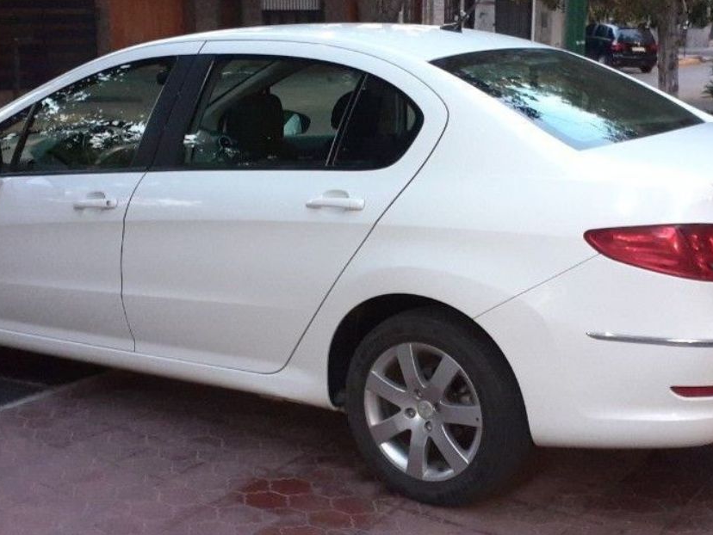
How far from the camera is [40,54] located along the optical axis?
84.3ft

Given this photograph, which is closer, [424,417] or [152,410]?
[424,417]

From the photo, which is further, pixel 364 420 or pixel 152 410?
pixel 152 410

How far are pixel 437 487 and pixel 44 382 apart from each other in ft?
7.76

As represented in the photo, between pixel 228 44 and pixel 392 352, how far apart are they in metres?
1.50

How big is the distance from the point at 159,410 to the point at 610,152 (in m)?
2.41

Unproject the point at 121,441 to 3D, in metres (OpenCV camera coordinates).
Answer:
(-0.97, 0.72, 5.04)

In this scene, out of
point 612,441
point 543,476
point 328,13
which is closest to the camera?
point 612,441

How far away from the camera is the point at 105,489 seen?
4.54 metres

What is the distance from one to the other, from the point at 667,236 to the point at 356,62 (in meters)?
1.40

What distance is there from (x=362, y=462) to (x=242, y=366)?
1.99ft

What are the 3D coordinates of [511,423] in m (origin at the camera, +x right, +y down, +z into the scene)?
(0.52, 0.52, 4.07)

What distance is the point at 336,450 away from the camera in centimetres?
495

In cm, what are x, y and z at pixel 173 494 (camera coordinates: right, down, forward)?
(-67, 83, 450)

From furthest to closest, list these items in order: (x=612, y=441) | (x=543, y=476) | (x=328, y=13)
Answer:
(x=328, y=13), (x=543, y=476), (x=612, y=441)

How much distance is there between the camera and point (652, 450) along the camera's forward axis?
492 centimetres

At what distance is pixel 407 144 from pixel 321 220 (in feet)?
1.35

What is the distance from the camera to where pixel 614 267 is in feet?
12.4

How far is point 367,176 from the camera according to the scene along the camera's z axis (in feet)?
14.2

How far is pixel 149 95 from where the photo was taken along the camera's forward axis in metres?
5.07

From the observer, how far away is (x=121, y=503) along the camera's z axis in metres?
4.41

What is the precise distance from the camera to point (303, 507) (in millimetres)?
4387
